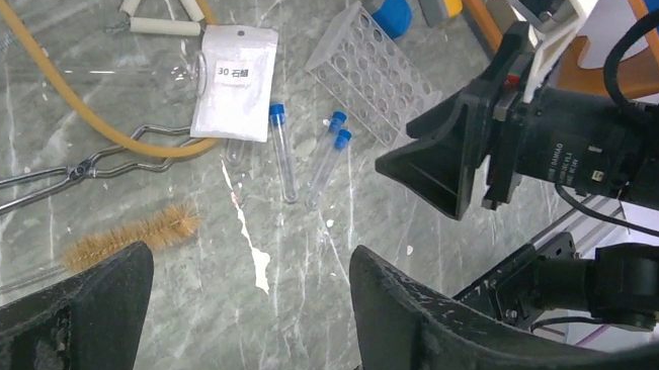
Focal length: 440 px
(1) How far should the jaws open to grab the white packet @ (x=240, y=47)? In inches, please. Format: JSON
Solution: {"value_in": 2.0}
(2) Measure how far the brush @ (x=171, y=225) and the white packet @ (x=240, y=47) are from each other. In inches, please. Format: JSON
Solution: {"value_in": 5.9}
(3) depth from camera for the white packet @ (x=240, y=47)
In inches, please. Format: JSON
Solution: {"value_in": 13.5}
(4) Give me the range from the camera to the brush @ (x=171, y=225). In inches, please. Format: JSON
Solution: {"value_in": 12.2}
